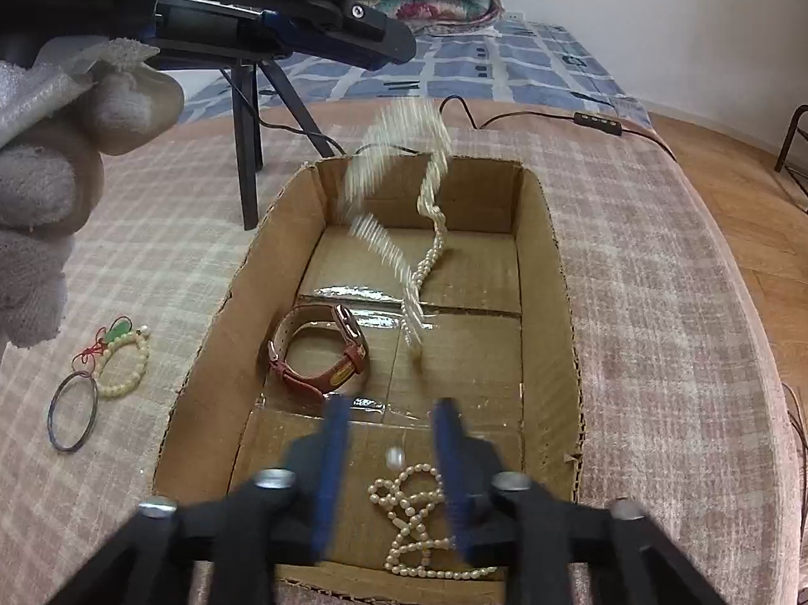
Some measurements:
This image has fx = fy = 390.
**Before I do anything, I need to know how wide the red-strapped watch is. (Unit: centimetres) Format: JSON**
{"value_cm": 5.5}

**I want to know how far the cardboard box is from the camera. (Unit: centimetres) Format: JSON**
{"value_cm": 22.8}

